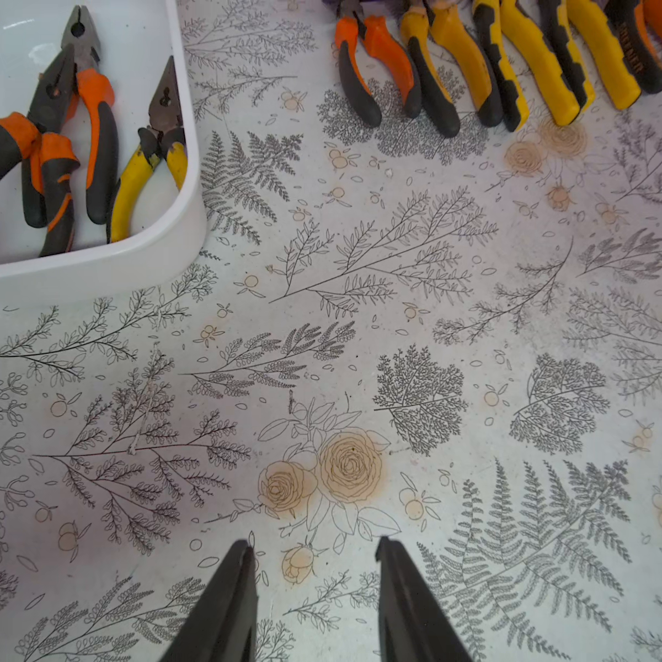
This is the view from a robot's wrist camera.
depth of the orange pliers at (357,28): 26.6 cm
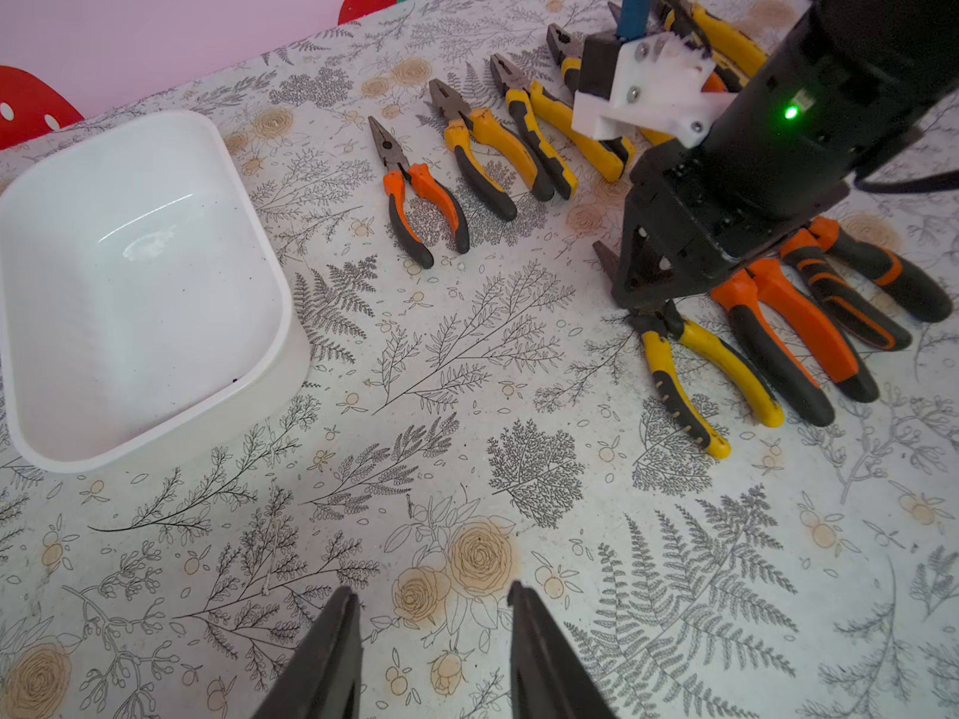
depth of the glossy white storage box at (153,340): 29.2 cm
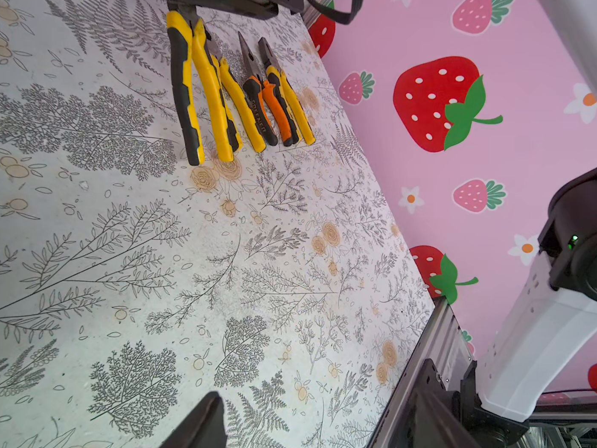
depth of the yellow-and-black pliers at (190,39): 24.7 cm
